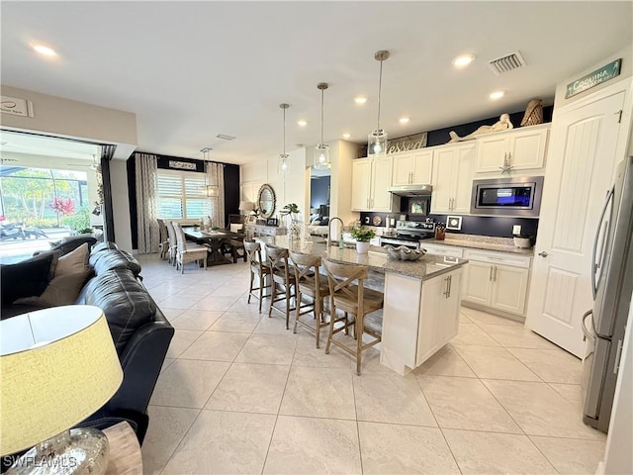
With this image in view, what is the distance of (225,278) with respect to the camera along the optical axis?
502cm

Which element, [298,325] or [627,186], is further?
[298,325]

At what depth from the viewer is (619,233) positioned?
157 centimetres

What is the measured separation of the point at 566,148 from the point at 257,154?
6.01 meters

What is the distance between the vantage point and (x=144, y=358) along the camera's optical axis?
1301 mm

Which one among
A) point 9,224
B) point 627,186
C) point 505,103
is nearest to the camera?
point 627,186

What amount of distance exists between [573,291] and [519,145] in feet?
5.88

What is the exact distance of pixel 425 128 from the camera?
4297 millimetres

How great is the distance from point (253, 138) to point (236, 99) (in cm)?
187

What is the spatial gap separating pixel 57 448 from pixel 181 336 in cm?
213

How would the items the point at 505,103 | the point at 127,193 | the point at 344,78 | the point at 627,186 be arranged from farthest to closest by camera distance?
the point at 127,193, the point at 505,103, the point at 344,78, the point at 627,186

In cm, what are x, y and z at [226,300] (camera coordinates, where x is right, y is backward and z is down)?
(-132, -386, 93)

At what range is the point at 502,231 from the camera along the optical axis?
3740 millimetres

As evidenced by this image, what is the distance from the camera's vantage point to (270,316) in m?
3.31

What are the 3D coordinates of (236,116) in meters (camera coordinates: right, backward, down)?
(-1.19, -3.91, -1.81)

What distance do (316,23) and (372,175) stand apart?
10.8 ft

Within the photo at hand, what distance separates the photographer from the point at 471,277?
356 cm

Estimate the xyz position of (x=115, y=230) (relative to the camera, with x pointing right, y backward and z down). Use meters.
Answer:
(-4.45, -5.77, -0.16)

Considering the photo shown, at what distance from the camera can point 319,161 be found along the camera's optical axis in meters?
3.28

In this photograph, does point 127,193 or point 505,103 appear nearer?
point 505,103

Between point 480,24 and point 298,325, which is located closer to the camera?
point 480,24

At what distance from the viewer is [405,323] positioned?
7.06 ft

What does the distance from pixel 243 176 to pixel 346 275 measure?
732 cm
